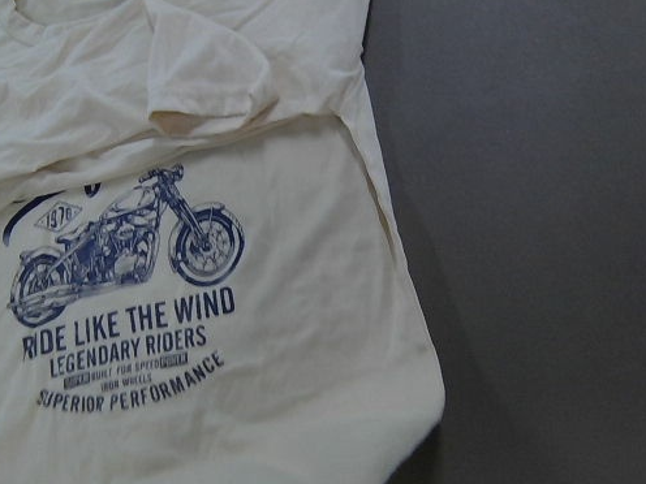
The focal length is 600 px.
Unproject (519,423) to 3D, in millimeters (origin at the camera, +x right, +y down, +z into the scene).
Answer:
(102, 94, 315)

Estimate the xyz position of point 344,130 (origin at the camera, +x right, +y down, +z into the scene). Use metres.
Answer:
(0.013, -0.071, 0.384)

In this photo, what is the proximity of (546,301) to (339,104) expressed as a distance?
0.174m

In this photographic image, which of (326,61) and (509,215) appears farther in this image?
(326,61)

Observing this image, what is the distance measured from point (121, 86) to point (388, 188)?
0.659ft

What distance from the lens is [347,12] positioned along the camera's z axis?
0.407m

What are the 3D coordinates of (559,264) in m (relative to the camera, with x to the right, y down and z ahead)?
(0.128, 0.012, 0.332)

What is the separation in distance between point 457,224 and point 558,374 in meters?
0.097

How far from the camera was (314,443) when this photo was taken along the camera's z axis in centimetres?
31.9

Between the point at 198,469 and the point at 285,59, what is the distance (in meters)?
0.267

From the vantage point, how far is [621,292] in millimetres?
321

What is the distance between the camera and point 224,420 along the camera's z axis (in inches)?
13.69

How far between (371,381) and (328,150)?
14.6cm

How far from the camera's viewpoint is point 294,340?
35.3 centimetres

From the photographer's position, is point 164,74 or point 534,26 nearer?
point 534,26

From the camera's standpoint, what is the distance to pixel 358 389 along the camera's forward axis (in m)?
0.337

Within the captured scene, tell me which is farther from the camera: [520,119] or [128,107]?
[128,107]

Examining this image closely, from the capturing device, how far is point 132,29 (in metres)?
0.438

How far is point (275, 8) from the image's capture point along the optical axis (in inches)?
16.62

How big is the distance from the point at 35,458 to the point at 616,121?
401mm

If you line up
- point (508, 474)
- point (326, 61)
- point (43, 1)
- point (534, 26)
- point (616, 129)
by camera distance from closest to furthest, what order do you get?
point (508, 474), point (616, 129), point (534, 26), point (326, 61), point (43, 1)

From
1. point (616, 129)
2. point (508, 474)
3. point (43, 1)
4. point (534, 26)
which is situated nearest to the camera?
point (508, 474)

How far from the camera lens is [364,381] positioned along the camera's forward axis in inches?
13.28
